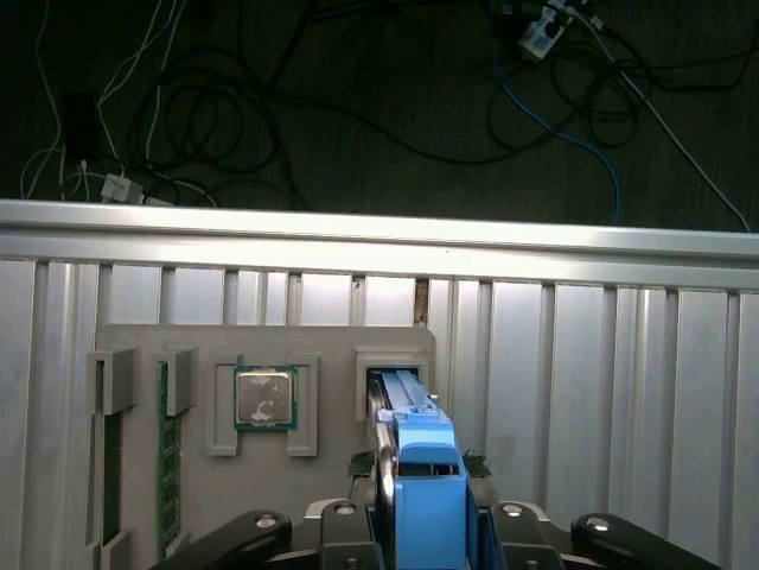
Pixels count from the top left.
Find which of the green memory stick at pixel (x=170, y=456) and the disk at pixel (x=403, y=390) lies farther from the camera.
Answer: The green memory stick, by depth.
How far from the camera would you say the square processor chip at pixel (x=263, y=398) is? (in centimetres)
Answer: I'd say 26.9 centimetres.
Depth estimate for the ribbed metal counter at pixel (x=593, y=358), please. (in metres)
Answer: The depth is 0.293 metres.
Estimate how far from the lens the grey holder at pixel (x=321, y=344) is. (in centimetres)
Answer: Estimated at 28.2 centimetres.
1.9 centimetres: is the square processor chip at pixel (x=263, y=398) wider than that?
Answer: yes
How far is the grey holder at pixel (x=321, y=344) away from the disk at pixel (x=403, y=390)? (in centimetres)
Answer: Approximately 9.2 centimetres.
